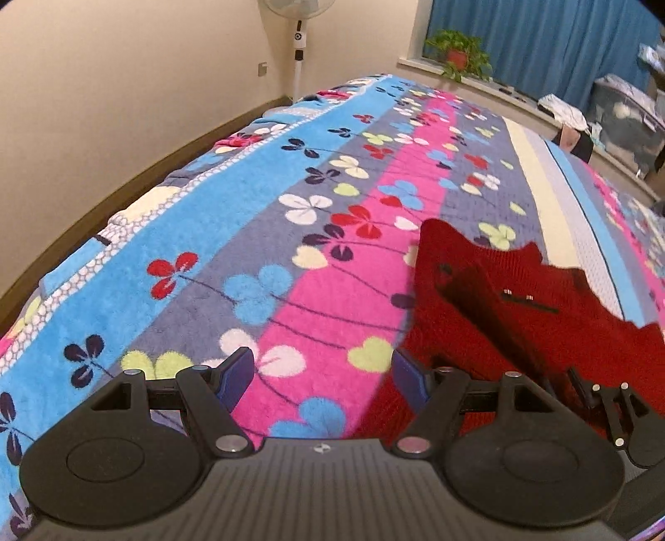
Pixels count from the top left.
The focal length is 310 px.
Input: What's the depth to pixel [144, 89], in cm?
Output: 94.9 centimeters
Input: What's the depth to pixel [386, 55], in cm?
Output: 143.9 centimeters
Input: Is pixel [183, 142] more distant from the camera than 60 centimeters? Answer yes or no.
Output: yes
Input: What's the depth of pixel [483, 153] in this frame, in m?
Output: 0.659 meters
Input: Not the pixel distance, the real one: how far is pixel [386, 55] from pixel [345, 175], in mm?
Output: 1526 millimeters
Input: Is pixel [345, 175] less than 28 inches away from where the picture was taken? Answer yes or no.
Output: yes
